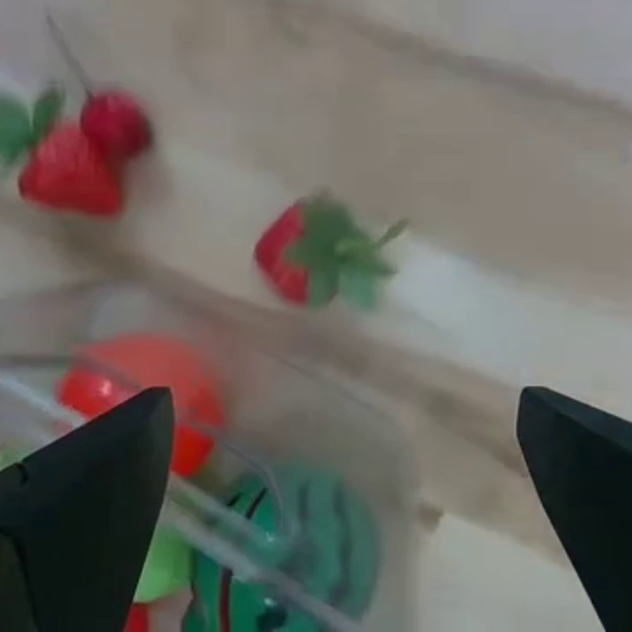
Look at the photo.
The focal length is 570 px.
I need to know which of the shiny red ball-shaped fruit near <113, 116> and the strawberry near <320, 262> is closer to the gripper fingertips.

the strawberry

